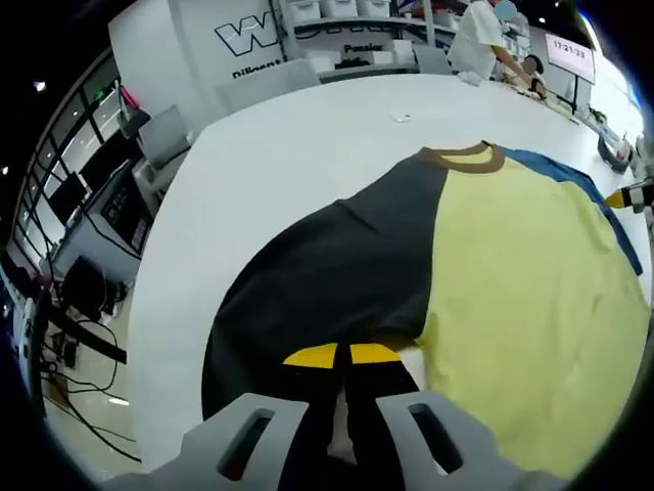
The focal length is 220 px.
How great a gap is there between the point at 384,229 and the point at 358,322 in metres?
0.08

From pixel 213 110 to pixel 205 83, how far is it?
1.161ft

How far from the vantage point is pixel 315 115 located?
412 millimetres

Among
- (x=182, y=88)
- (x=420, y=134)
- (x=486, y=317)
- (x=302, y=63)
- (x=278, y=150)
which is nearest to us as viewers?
(x=486, y=317)

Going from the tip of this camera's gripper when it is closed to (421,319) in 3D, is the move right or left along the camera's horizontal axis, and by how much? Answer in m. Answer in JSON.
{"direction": "right", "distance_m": 0.055}

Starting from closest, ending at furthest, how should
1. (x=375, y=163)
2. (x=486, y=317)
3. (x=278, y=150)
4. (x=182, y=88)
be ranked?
(x=486, y=317)
(x=375, y=163)
(x=278, y=150)
(x=182, y=88)

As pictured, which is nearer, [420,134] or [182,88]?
[420,134]

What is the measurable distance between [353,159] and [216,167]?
0.25 metres

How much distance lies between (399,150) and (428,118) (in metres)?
0.17

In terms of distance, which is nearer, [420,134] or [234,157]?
[420,134]

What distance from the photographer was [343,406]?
0.318ft

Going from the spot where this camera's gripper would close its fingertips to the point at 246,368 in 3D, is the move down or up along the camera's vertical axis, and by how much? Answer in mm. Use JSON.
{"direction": "down", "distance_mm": 21}

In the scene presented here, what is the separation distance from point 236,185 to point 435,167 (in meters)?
0.26

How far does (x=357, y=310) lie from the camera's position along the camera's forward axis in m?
0.13

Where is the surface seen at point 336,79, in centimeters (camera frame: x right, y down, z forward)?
(5.2, -181.7, 187.2)

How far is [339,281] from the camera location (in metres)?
0.14

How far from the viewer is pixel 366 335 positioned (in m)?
0.12

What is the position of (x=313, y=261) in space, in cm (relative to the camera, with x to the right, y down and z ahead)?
(-1.4, 1.2, 15.7)

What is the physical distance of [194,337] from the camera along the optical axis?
142mm

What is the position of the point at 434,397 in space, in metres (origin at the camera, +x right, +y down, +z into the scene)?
(0.036, 0.053, 0.056)

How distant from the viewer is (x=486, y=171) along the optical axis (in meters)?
0.20

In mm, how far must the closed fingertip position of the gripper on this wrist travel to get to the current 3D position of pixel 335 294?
24

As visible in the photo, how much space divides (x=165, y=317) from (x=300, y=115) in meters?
0.47

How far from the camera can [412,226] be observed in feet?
0.55

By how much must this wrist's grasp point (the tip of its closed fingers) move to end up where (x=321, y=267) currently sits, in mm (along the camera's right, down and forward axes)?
(-5, -35, 28)

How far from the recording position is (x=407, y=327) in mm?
114

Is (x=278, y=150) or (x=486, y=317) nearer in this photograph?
(x=486, y=317)
